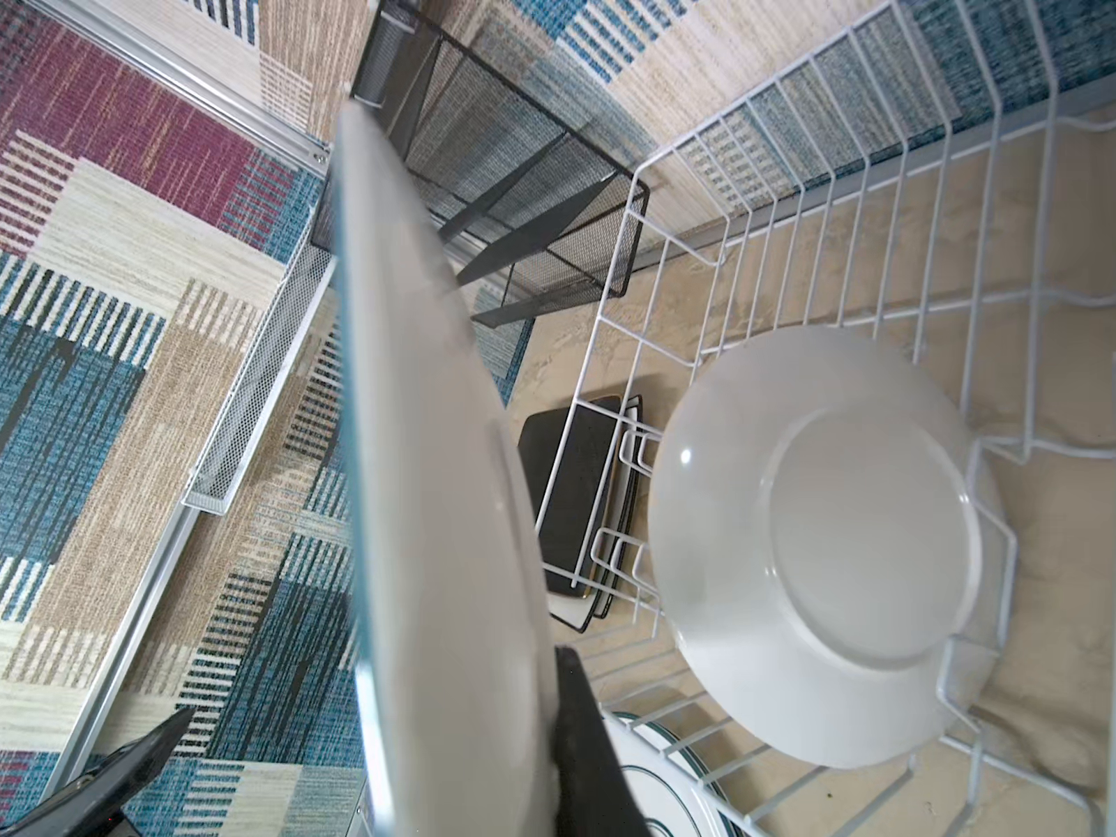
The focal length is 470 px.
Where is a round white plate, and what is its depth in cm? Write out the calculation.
Location: (826, 556)
Edges: (661, 595), (972, 503)
Size in pixels = √((972 − 661)² + (595 − 503)²) = 324 px
Physical size ≈ 15.4 cm
Distance from the camera = focal length × physical size / size in pixels = 470 × 15.4 / 324 = 22.3 cm
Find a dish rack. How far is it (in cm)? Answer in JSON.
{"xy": [762, 169], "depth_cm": 46.3}
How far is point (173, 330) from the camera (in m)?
0.66
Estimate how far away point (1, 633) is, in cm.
57.7
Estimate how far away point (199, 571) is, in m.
0.68
